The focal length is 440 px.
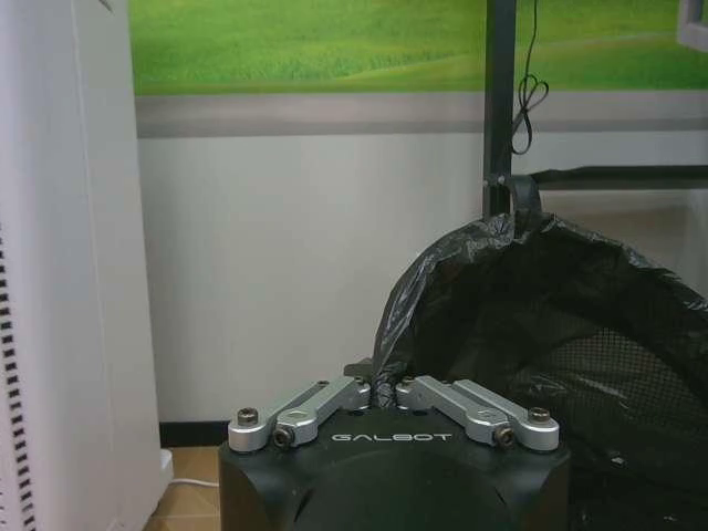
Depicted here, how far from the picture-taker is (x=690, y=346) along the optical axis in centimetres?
23.6

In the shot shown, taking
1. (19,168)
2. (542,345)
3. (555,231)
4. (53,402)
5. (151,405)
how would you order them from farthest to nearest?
(151,405) → (53,402) → (19,168) → (542,345) → (555,231)

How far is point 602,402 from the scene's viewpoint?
0.25 metres

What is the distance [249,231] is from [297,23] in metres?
0.44

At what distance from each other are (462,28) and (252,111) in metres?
0.47

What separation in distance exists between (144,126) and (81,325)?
54.8cm

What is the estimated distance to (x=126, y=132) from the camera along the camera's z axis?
63.0 cm

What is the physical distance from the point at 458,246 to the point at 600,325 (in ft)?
0.38

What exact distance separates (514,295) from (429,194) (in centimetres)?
70.3

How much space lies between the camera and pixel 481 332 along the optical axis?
0.866 feet

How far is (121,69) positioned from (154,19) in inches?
13.61

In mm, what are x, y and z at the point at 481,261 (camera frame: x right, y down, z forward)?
(65, -5, 221)

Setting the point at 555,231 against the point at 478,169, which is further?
the point at 478,169

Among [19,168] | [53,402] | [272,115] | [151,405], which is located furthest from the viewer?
[272,115]

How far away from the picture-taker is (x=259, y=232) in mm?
937

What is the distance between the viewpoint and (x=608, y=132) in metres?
0.93

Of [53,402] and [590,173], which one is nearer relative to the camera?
[53,402]

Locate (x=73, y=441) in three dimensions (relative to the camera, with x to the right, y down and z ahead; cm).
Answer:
(-31.2, 19.1, 48.0)

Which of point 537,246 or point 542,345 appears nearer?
point 537,246

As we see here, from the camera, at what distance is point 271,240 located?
94.0cm

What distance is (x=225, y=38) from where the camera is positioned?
0.88 metres

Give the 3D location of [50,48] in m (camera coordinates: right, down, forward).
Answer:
(-0.320, -0.235, 0.456)

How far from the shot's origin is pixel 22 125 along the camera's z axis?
0.42 metres
